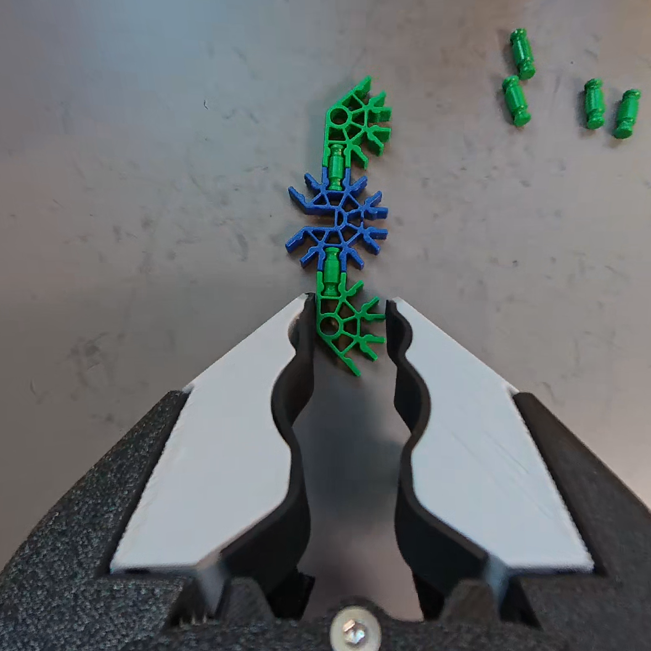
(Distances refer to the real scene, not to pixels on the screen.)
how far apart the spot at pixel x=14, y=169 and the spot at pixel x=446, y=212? 15.4 cm
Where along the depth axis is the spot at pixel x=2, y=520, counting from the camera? 14.5 cm
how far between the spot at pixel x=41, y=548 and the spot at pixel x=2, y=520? 10.4 cm
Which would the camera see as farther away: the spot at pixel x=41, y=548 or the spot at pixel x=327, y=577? the spot at pixel x=327, y=577
